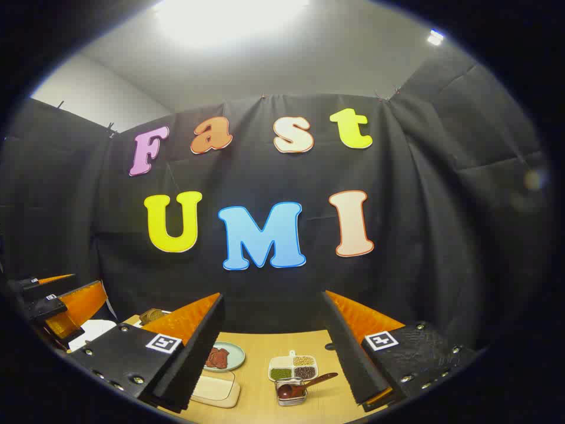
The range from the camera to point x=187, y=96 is 171 cm.
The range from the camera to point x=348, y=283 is 71 cm.
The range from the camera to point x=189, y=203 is 76 cm.
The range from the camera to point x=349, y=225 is 75 cm.
